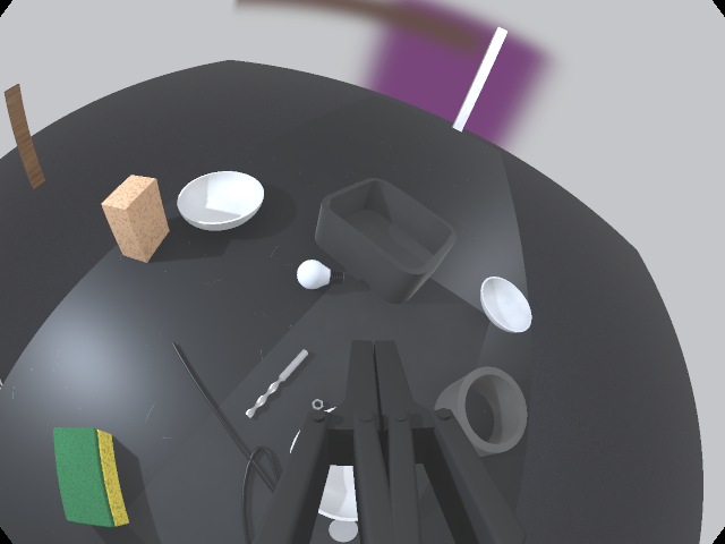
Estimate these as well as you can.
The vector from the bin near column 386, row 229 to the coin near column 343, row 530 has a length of 401 millimeters.
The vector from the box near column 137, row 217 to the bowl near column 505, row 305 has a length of 524 millimeters.
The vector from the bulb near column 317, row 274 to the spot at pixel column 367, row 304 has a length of 73 millimeters.
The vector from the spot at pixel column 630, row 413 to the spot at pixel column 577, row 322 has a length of 824 millimeters.
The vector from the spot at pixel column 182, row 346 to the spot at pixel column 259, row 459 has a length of 137 millimeters.
